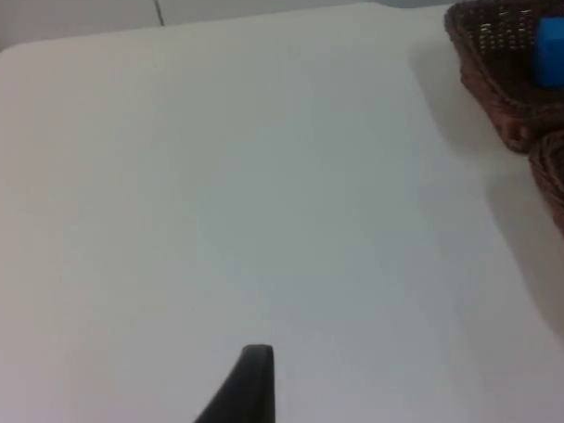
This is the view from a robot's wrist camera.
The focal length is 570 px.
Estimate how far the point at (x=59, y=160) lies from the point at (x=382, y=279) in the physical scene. The distance is about 34.9 centimetres.
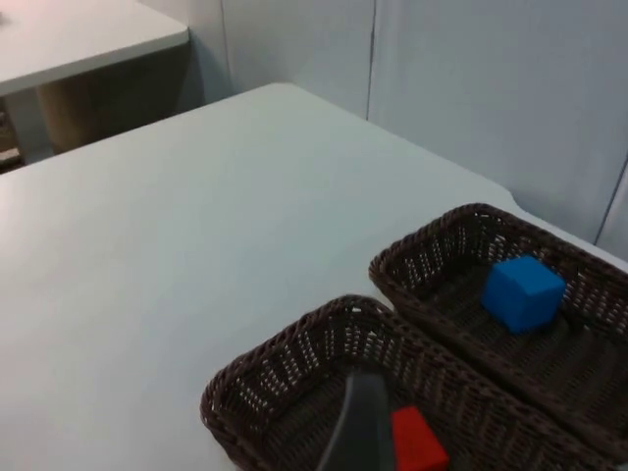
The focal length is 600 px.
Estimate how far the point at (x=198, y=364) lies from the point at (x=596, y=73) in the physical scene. The distance is about 52.6 centimetres.
